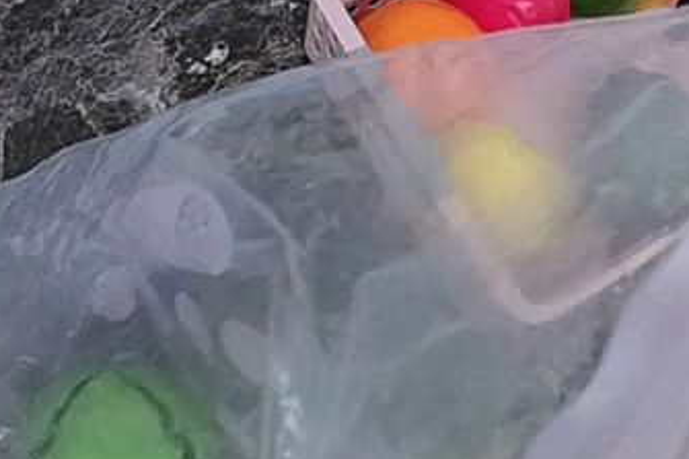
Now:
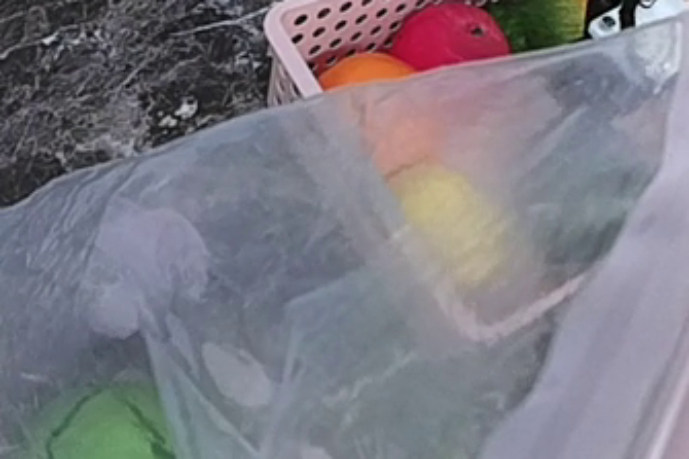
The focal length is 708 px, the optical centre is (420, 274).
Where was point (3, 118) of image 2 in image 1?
[20, 67]
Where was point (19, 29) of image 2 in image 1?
out of view
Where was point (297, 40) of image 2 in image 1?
out of view
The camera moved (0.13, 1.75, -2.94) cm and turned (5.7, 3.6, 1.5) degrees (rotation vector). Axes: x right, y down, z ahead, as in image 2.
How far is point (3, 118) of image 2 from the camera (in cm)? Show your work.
In image 1: (20, 67)
Lens distortion: too large to triangulate
Estimated depth ≈ 36.9 cm
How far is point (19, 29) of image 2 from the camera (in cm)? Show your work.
In image 1: out of view, so can't triangulate
Estimated depth ≈ 39.3 cm
